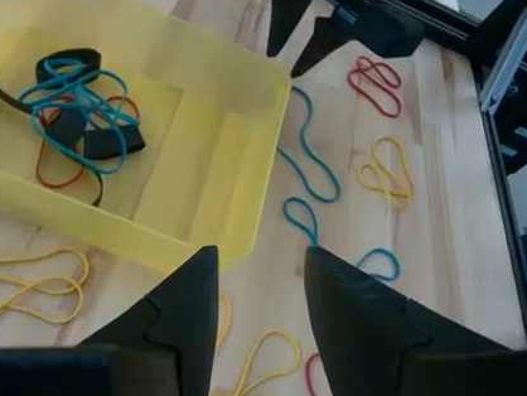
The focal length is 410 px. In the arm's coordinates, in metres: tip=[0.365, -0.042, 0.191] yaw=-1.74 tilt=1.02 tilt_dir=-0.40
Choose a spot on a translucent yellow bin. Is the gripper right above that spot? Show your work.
Translucent yellow bin: at (3, 13)
Going straight down, the gripper lands at: (140, 387)
Gap right in the picture ≈ -0.156 m
Gap up in the picture ≈ 0.272 m
Picture right, in the arm's axes = (cos(yaw), sin(yaw)) = (cos(-1.74), sin(-1.74)) = (-0.168, -0.986)
Picture up, in the arm's axes = (-sin(yaw), cos(yaw)) = (0.986, -0.168)
Move = gap right × picture right + gap up × picture up = -0.156 × (-0.168, -0.986) + 0.272 × (0.986, -0.168) = (0.294, 0.108) m
Target = tip + move = (0.365, -0.042) + (0.294, 0.108) = (0.659, 0.066) m
Distance to move = √(0.294² + 0.108²) = 0.313 m
Lined up (within 0.02 m)? 0.313 ≥ 0.02, so no
